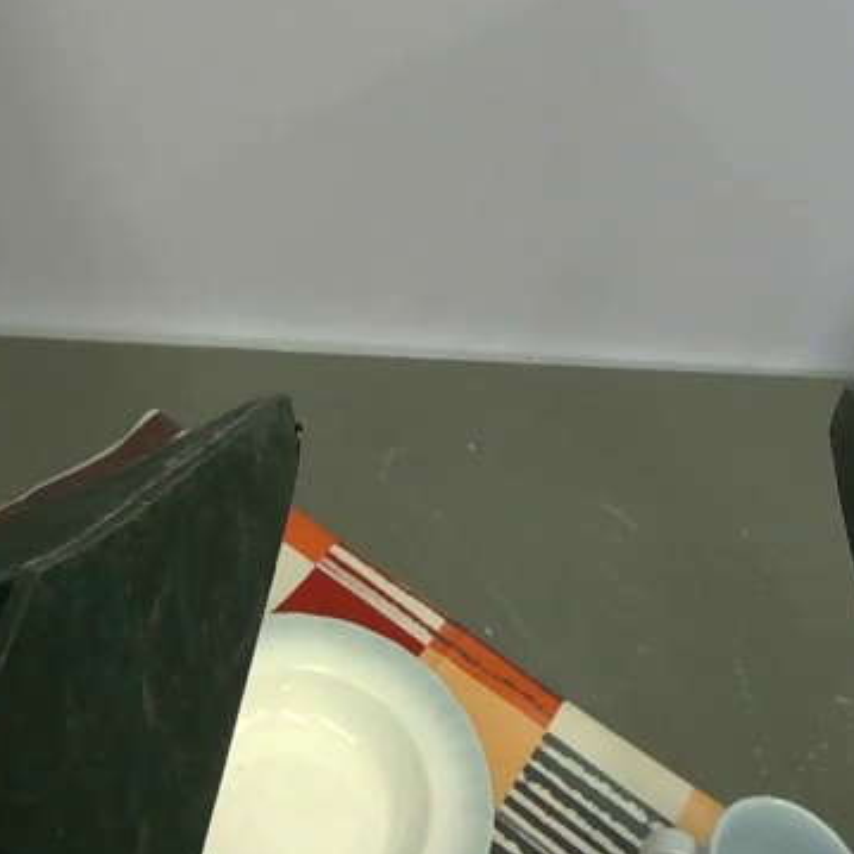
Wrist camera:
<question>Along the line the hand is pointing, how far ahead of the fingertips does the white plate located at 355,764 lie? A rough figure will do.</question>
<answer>48 millimetres</answer>
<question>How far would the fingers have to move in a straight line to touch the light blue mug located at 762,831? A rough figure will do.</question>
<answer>435 millimetres</answer>
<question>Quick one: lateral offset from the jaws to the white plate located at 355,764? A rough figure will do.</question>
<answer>111 millimetres left</answer>
